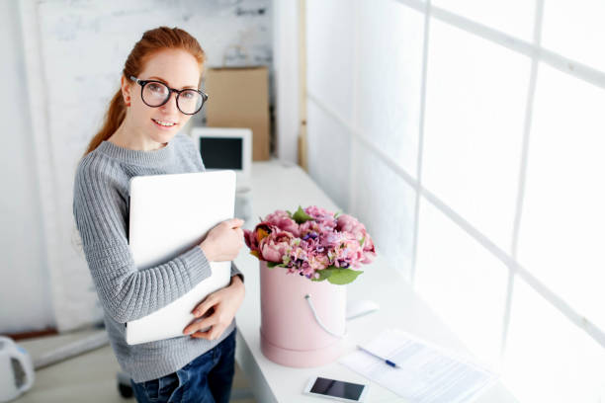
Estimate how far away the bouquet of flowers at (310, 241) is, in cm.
137.0
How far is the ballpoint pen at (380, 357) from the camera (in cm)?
148.6
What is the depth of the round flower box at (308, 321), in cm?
145.5
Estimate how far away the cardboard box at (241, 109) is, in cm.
268.2
